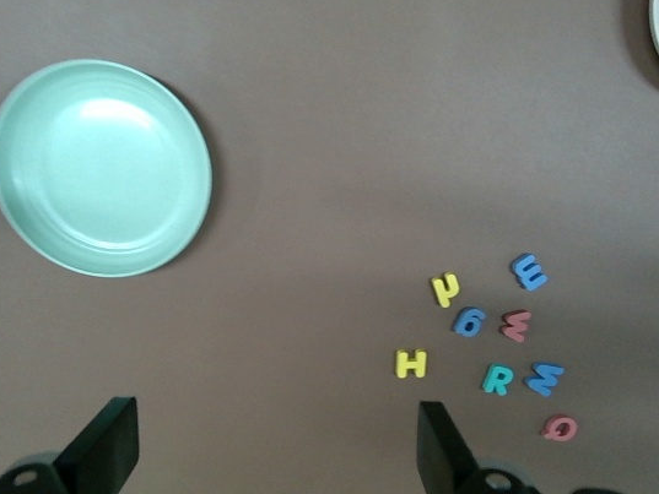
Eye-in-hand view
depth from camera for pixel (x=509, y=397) 21.8 in
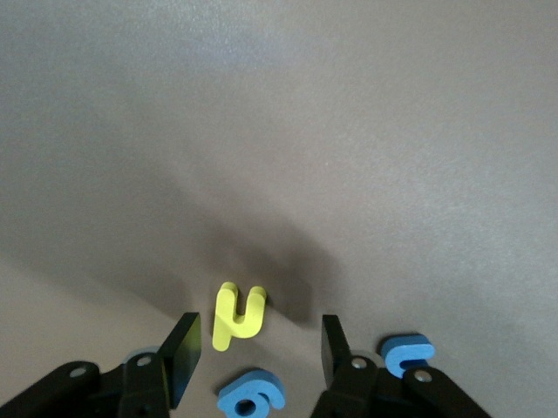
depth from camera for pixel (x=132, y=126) 6.0 in
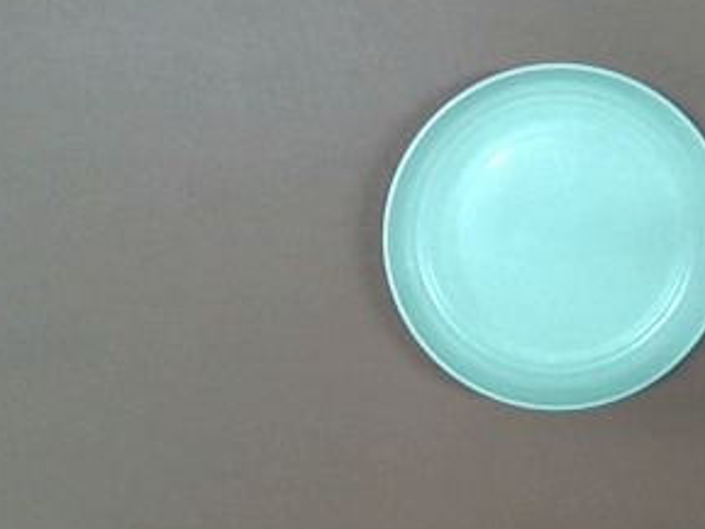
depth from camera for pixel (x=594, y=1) 20.8 in
